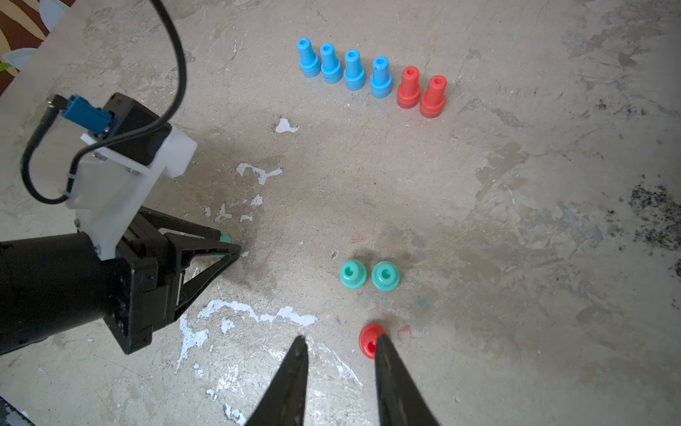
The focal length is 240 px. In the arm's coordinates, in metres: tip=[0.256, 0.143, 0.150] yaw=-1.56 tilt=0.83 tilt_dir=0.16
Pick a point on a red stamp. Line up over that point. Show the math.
Red stamp: at (369, 336)
Where the gripper would land: (363, 326)
Offset right in the image ≈ 0.006 m
Offset up in the image ≈ -0.005 m
Image right, in the arm's axes = (cos(yaw), sin(yaw)) = (cos(-1.56), sin(-1.56)) = (0.011, -1.000)
Image up, in the arm's axes = (-sin(yaw), cos(yaw)) = (1.000, 0.011)
Move = offset right * image right + offset up * image up = 0.006 * (0.011, -1.000) + (-0.005) * (1.000, 0.011) = (-0.005, -0.006) m
New position = tip + move = (0.256, 0.143) + (-0.005, -0.006) = (0.251, 0.137) m
Length of the move = sqrt((-0.005)^2 + (-0.006)^2) = 0.008 m
Lined up already (within 0.02 m)? 0.008 < 0.02, so yes
